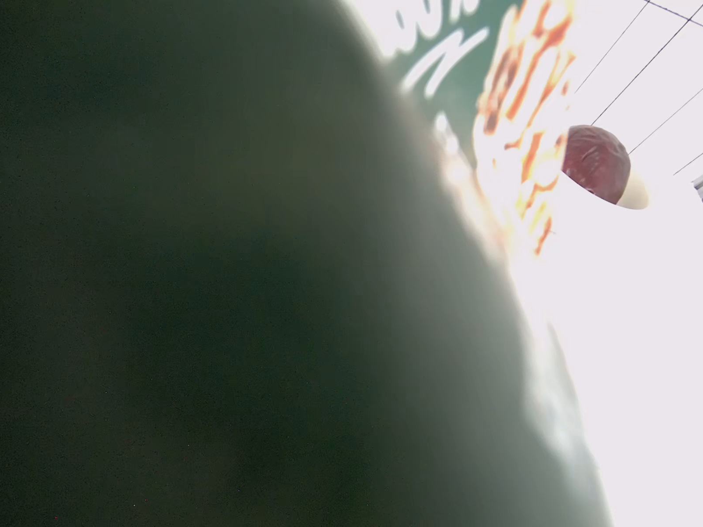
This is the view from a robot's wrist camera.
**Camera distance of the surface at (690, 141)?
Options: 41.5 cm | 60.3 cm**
41.5 cm

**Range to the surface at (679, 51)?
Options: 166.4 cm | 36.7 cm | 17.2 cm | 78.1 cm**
36.7 cm

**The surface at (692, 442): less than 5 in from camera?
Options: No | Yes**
No

